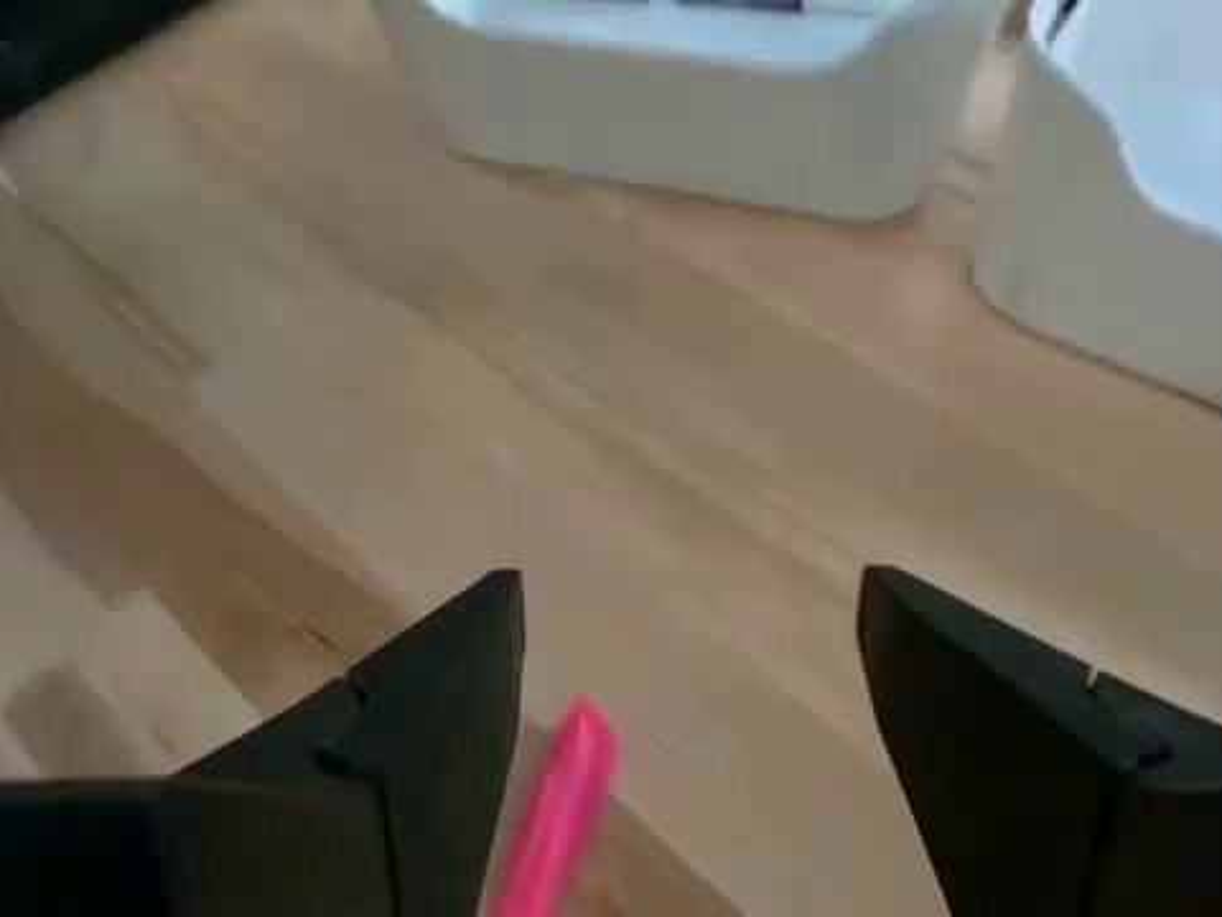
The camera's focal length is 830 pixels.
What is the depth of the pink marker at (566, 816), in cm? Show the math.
Physical size ≈ 1.5 cm
Edge pixels: (531, 803), (593, 826)
Apparent size = √((593 - 531)² + (826 - 803)²) = 66 px
Distance = focal length · physical size / apparent size = 830 · 1.5 / 66 = 18.9 cm
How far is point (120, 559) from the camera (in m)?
0.230
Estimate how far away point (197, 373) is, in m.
0.261
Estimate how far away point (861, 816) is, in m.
0.182
